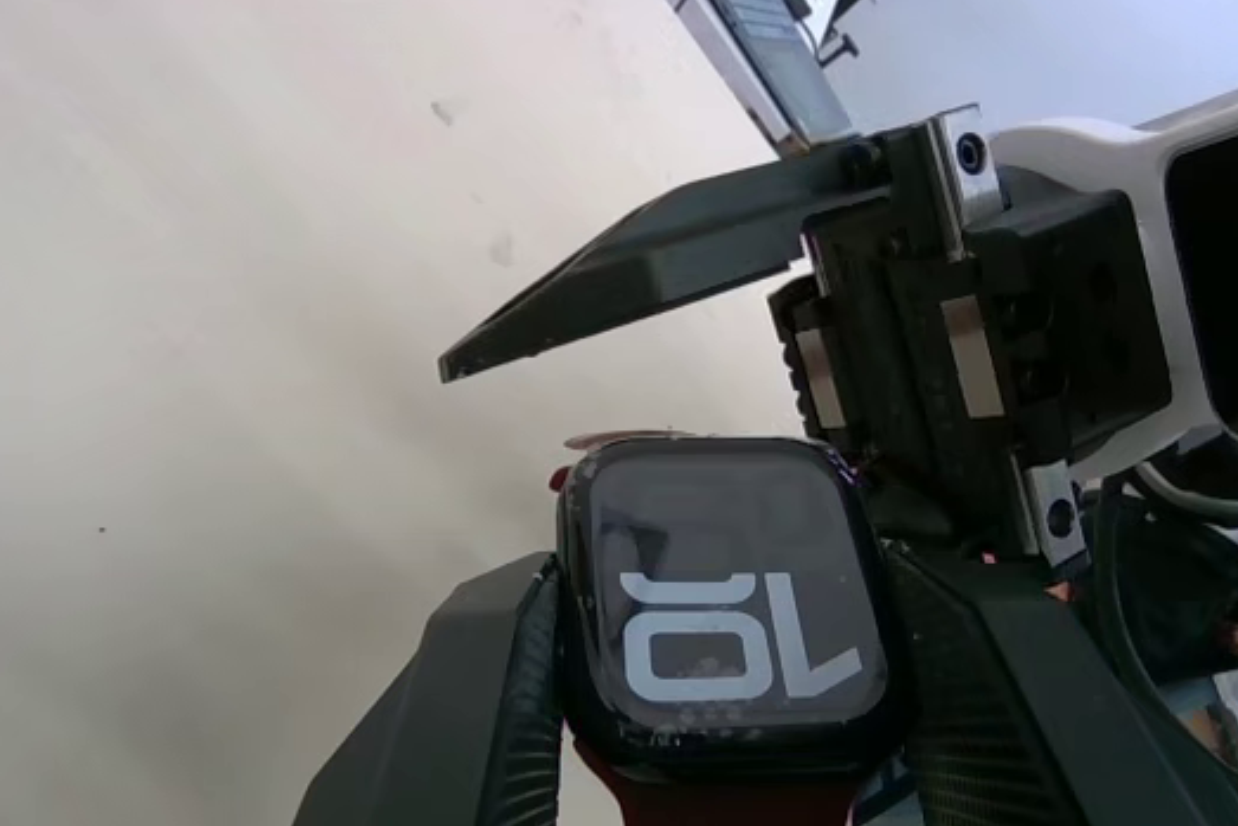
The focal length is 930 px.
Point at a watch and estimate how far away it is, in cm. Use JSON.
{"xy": [734, 678], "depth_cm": 8.5}
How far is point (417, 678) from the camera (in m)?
0.07
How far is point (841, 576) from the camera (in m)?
0.09
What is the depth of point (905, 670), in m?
0.09
